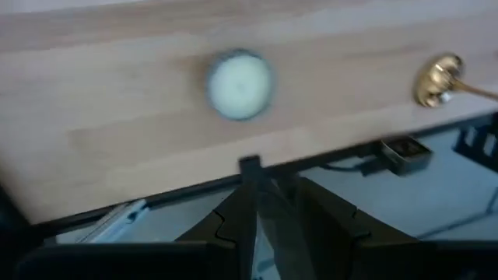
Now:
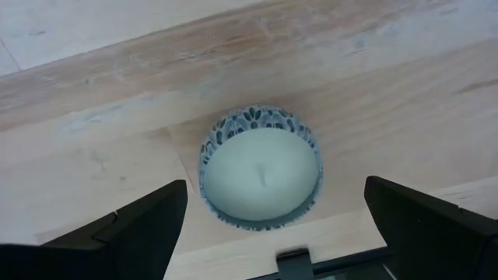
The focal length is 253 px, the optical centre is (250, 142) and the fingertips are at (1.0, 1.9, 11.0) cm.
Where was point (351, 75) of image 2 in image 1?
[290, 40]
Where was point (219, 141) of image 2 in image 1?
[222, 61]
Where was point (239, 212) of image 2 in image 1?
[226, 110]
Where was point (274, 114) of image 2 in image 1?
[251, 51]
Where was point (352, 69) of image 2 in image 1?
[290, 36]
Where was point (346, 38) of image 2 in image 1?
[287, 18]
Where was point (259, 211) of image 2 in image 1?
[236, 111]
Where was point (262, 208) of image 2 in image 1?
[238, 109]
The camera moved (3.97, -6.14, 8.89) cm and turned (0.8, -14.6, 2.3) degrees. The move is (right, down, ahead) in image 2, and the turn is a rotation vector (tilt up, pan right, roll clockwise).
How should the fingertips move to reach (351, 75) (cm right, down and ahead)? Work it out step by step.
In image 1: (290, 40)
Lens distortion: small
Without the rotation = (290, 40) rotated by (-0.8, 14.6, -2.3) degrees = (355, 34)
Parallax in y = 34 - 75 = -41 px
Pixels from centre = 34 - 142 = -108 px
Depth = (focal length · move down - pixels from centre · move ahead) / parallax = (253 · (-6.14) - (-108) · 8.89) / (-41) = (-1553.42 - (-960.12)) / (-41) = -593.3 / (-41) = 14.5 cm
Right of the camera = (x - centre x) · depth / focal length = (351 - 250) · 14.5 / 253 = 5.8 cm
Down from the camera = (y - centre y) · depth / focal length = (75 - 142) · 14.5 / 253 = -3.8 cm
Offset = (right, down, depth) - fingertips = (5.8, -3.8, 14.5) - (1.0, 1.9, 11.0) = (4.8, -5.7, 3.5) cm
Would closing now pinch that exact spot? no
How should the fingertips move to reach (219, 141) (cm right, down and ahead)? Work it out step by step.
In image 1: (222, 61)
Lens distortion: small
Without the rotation = (222, 61) rotated by (-0.8, 14.6, -2.3) degrees = (284, 65)
Parallax in y = 65 - 141 = -76 px
Pixels from centre = 65 - 142 = -77 px
Depth = (focal length · move down - pixels from centre · move ahead) / parallax = (253 · (-6.14) - (-77) · 8.89) / (-76) = (-1553.42 - (-684.53)) / (-76) = -868.89 / (-76) = 11.4 cm
Right of the camera = (x - centre x) · depth / focal length = (219 - 250) · 11.4 / 253 = -1.4 cm
Down from the camera = (y - centre y) · depth / focal length = (141 - 142) · 11.4 / 253 = 0.0 cm
Offset = (right, down, depth) - fingertips = (-1.4, 0.0, 11.4) - (1.0, 1.9, 11.0) = (-2.4, -1.9, 0.4) cm
Would closing now pinch that exact spot? maybe
